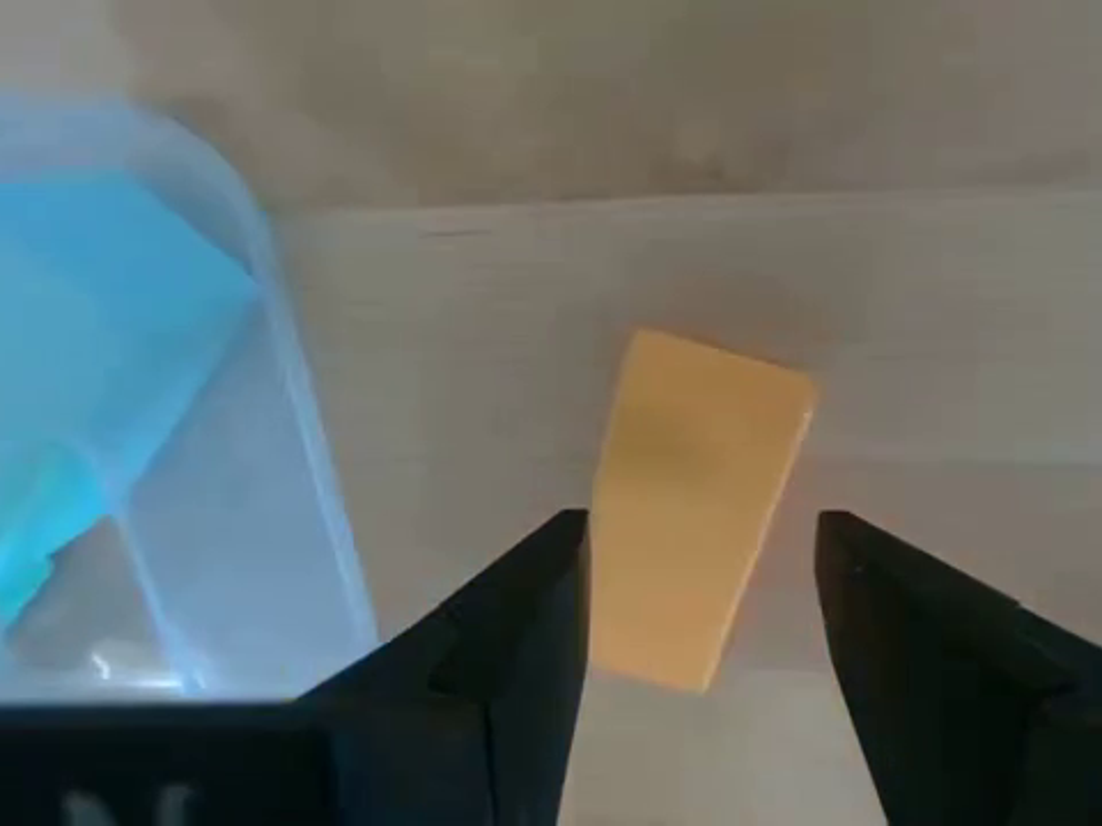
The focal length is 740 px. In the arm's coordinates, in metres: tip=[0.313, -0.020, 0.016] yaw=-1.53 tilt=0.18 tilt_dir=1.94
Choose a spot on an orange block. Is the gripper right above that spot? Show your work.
Orange block: pixel (701, 503)
Where the gripper would land: (720, 498)
Gap right in the image: about -0.003 m
Gap up in the image: about -0.002 m
Image right, in the arm's axes = (cos(yaw), sin(yaw)) = (cos(-1.53), sin(-1.53)) = (0.041, -0.999)
Image up, in the arm's axes = (-sin(yaw), cos(yaw)) = (0.999, 0.041)
Move = gap right * image right + gap up * image up = -0.003 * (0.041, -0.999) + (-0.002) * (0.999, 0.041) = (-0.002, 0.003) m
Target = tip + move = (0.313, -0.020) + (-0.002, 0.003) = (0.311, -0.017) m
Distance to move = sqrt((-0.002)^2 + 0.003^2) = 0.004 m
Lined up (within 0.02 m)? 0.004 < 0.02, so yes
